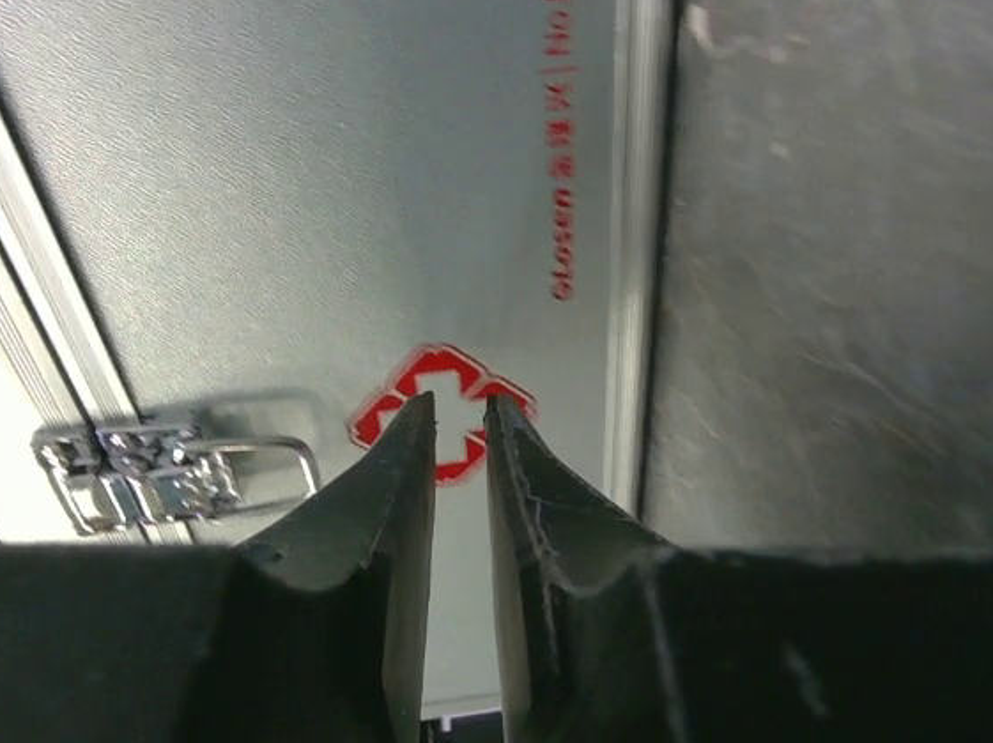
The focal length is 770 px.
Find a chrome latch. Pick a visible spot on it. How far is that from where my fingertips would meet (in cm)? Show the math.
Where the fingertips would meet: pixel (458, 407), depth ≈ 15.0 cm
Chrome latch: pixel (144, 473), depth ≈ 16.2 cm
Forward = object depth - fingertip depth = 16.2 - 15.0 = 1.2 cm
Right of the fingertips ≈ -6.7 cm
Down from the fingertips ≈ 1.6 cm
Straight-line distance = sqrt(forward^2 + right^2 + down^2) = sqrt(1.2^2 + (-6.7)^2 + 1.6^2) = 7.0 cm
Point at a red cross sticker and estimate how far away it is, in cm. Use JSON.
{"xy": [436, 361], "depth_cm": 16.3}
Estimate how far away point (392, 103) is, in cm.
13.0
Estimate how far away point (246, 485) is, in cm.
17.0
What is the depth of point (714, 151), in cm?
11.6
